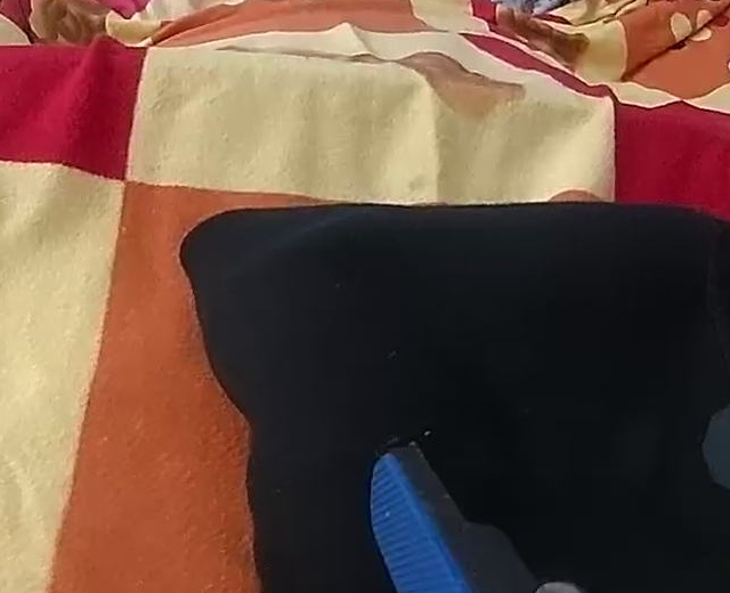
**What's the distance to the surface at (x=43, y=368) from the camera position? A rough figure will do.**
~21 centimeters.

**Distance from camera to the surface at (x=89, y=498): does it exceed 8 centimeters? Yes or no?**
Yes.

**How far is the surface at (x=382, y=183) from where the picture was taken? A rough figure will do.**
~30 centimeters.

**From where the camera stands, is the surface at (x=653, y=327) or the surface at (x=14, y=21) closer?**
The surface at (x=653, y=327).

